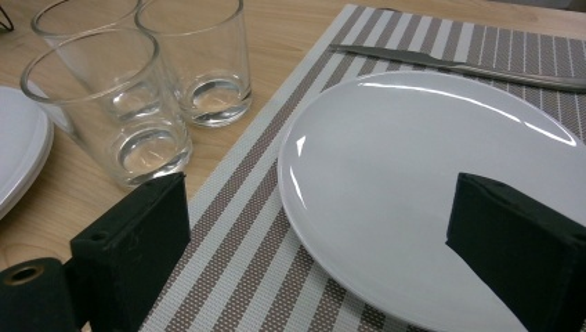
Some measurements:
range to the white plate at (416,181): 203 mm
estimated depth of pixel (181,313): 161 mm
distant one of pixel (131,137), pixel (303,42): pixel (303,42)
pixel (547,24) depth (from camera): 327 mm
